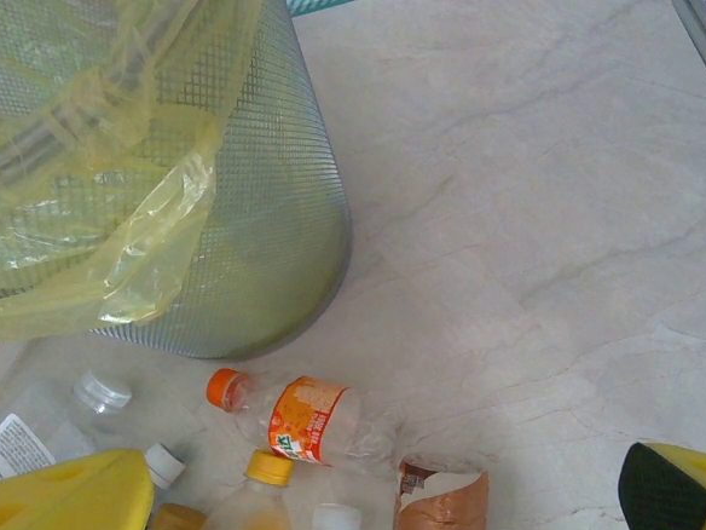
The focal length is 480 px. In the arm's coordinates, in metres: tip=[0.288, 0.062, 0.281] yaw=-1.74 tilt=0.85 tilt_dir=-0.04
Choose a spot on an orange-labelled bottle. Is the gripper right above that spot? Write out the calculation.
Orange-labelled bottle: pixel (304, 418)
Spot straight below the gripper: (434, 477)
Offset right in the picture ≈ -0.084 m
Offset up in the picture ≈ 0.037 m
Picture right, in the arm's axes = (cos(yaw), sin(yaw)) = (cos(-1.74), sin(-1.74)) = (-0.168, -0.986)
Picture up, in the arm's axes = (-sin(yaw), cos(yaw)) = (0.986, -0.168)
Move = offset right × picture right + offset up × picture up = -0.084 × (-0.168, -0.986) + 0.037 × (0.986, -0.168) = (0.051, 0.077) m
New position = tip + move = (0.288, 0.062) + (0.051, 0.077) = (0.339, 0.139) m
Distance to move = √(0.051² + 0.077²) = 0.092 m
Lined up (within 0.02 m)? 0.092 ≥ 0.02, so no
